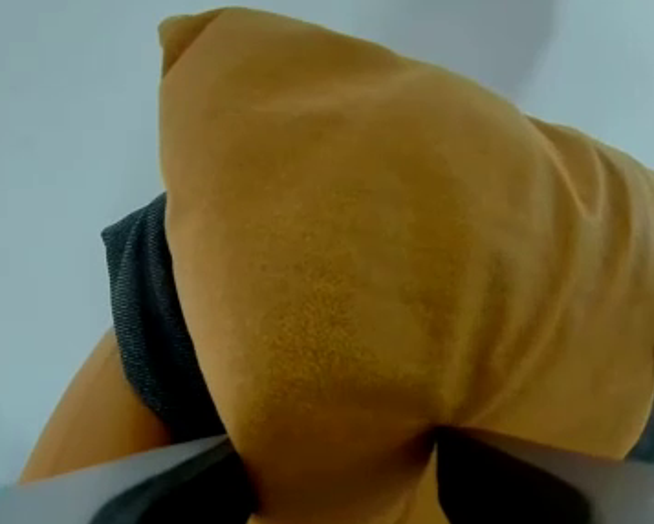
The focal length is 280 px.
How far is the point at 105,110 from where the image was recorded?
0.637 feet

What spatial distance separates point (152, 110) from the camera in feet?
0.68

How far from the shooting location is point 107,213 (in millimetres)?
225

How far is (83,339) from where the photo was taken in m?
0.24

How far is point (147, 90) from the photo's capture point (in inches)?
7.81

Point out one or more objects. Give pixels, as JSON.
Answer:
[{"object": "cushion", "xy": [389, 275]}]

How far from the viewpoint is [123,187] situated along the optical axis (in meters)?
0.22

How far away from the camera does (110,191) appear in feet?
0.72

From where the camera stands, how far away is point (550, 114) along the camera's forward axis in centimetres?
27.4
